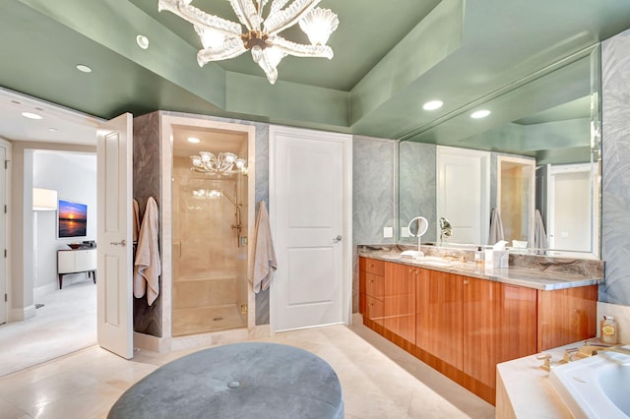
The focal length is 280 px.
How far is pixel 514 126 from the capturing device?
2.18m

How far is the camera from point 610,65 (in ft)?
5.26

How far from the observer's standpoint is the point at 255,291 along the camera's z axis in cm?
285

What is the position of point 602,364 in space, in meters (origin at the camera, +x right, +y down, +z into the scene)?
(1.22, 0.66, 1.20)

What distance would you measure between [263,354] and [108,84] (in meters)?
2.18

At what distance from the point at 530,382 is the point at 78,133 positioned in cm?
461

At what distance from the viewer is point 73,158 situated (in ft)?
18.2

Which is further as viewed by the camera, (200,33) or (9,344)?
(9,344)

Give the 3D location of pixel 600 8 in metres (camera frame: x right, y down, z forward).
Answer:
(1.40, -0.99, 1.39)

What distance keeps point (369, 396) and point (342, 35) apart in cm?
261

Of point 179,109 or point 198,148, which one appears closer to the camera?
point 179,109

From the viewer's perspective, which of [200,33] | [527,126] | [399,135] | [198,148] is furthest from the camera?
[198,148]

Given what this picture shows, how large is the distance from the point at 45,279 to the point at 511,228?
21.7ft

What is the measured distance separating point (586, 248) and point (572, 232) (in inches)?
4.6

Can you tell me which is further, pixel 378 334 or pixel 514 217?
pixel 378 334

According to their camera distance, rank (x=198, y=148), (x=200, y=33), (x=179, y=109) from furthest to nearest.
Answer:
(x=198, y=148) → (x=179, y=109) → (x=200, y=33)

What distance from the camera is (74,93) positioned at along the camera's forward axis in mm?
2232

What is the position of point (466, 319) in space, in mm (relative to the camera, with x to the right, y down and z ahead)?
(1029, 748, 1924)

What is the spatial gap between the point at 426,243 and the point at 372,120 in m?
1.43

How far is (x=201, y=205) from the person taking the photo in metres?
4.43

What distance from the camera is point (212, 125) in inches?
110

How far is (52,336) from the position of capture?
2.91m

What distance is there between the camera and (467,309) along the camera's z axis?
1918 millimetres
